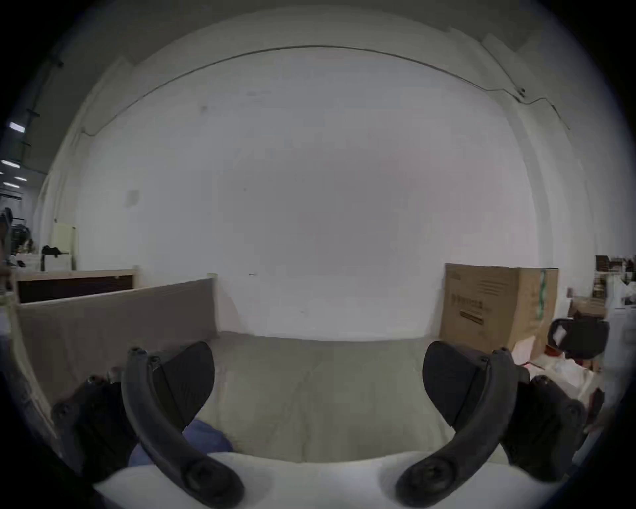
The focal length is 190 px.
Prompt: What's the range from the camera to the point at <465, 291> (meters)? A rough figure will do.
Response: 0.87 m

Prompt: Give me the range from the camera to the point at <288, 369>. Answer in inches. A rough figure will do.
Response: 29 in

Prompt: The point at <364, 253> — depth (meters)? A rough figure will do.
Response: 1.11 m

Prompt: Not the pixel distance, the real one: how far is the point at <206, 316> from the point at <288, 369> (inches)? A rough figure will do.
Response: 23 in

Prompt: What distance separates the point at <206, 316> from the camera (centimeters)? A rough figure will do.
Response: 95 cm

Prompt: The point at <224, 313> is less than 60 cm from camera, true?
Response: no

